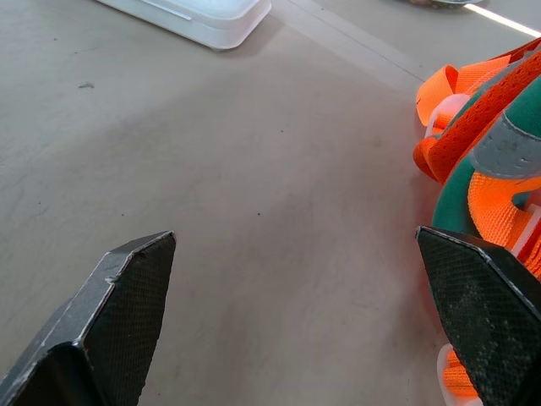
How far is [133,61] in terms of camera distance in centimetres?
21.9

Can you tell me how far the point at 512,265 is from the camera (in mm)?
69

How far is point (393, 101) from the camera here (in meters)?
0.256

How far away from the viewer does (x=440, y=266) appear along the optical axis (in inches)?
3.50

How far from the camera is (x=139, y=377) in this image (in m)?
0.073

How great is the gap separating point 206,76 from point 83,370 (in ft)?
0.661

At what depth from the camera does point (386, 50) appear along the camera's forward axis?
0.302m

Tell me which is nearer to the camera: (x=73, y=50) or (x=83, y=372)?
(x=83, y=372)

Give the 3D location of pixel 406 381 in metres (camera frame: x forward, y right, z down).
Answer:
(0.130, 0.055, 0.070)

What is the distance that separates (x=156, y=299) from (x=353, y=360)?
8.6 centimetres

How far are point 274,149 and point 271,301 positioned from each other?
0.091 m

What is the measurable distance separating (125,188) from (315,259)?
95mm

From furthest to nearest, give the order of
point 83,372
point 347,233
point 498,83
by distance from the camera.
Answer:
point 347,233 > point 498,83 > point 83,372

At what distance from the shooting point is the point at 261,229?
15.8 cm

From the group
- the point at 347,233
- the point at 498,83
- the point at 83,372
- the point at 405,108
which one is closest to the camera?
the point at 83,372

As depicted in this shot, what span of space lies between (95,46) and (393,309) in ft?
0.786

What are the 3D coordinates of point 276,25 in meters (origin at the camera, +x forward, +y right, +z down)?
(0.287, 0.009, -0.153)

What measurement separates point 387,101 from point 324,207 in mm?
129

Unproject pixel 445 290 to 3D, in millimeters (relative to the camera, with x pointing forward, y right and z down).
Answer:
(87, 47, 23)

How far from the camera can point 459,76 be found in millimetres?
203

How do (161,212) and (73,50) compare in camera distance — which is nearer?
(161,212)

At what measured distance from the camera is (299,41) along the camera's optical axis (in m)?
0.280
